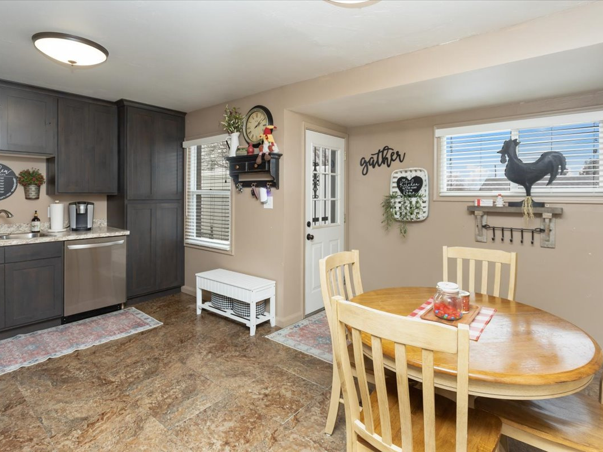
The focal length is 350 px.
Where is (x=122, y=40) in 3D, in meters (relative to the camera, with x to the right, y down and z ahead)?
(-1.32, -1.37, 2.58)

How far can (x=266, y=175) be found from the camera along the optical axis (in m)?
3.75

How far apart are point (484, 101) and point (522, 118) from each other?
0.38m

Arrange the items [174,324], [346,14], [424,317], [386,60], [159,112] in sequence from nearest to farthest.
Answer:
[424,317] → [346,14] → [386,60] → [174,324] → [159,112]

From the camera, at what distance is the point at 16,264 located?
3322 mm

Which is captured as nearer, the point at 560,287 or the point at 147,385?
the point at 147,385

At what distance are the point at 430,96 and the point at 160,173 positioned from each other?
333 cm

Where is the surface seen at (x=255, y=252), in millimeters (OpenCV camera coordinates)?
(-529, 299, 4000)

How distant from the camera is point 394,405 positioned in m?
1.60

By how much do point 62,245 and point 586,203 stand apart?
16.2ft

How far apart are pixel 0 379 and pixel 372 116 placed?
4011 mm

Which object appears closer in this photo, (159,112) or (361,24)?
(361,24)

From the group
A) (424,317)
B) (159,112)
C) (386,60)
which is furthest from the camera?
(159,112)

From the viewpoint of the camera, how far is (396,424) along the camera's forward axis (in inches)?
57.8

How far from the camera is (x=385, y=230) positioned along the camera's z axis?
13.7 feet

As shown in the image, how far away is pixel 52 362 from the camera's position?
2.88 meters

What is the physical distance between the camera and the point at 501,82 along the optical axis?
8.91 ft

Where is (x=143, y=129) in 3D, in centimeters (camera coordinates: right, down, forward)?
(-196, -120, 436)

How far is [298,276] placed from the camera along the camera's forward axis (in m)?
3.89

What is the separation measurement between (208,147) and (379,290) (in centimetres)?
317

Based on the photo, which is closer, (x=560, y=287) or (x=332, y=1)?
(x=332, y=1)

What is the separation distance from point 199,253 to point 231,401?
2.58 m

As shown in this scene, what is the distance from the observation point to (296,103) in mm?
3494
